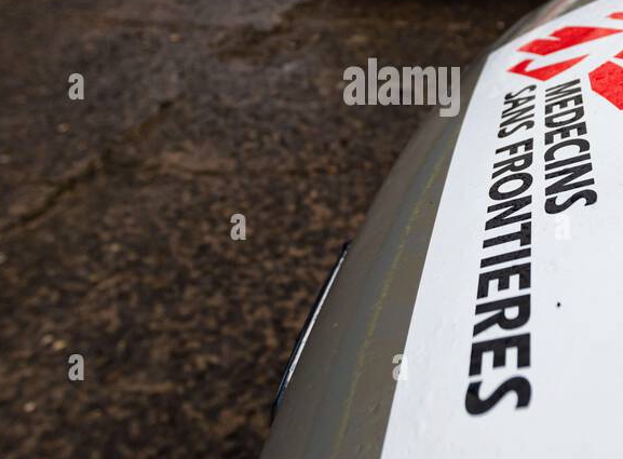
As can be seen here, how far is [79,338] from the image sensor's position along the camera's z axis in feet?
8.07

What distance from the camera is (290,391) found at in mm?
1203

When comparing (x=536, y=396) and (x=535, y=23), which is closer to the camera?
(x=536, y=396)

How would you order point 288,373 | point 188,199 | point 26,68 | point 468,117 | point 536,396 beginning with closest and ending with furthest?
point 536,396 < point 288,373 < point 468,117 < point 188,199 < point 26,68

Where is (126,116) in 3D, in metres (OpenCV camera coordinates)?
(-0.94, -0.59, 4.07)

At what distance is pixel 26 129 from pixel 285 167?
1356mm

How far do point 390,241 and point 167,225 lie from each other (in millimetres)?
1892

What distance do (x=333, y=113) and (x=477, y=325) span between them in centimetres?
321

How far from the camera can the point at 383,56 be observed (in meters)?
4.90

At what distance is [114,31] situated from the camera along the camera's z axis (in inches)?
216

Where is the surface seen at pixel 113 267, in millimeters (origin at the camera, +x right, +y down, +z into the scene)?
(-671, 119, 2804)

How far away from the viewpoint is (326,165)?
3.50 m

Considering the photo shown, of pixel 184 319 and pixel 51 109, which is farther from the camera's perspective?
pixel 51 109

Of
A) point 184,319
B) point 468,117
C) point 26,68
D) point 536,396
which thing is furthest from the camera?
point 26,68

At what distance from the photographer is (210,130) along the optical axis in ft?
12.8

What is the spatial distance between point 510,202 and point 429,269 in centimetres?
15

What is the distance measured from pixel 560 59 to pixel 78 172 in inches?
97.5

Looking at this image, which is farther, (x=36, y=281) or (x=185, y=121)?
(x=185, y=121)

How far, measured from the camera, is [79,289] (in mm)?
2687

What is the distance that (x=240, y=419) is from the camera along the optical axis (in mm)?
2126

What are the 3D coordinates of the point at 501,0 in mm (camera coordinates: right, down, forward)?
(1605, -1932, 6228)

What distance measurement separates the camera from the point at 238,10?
6.04 m

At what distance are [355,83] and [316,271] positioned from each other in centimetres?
201
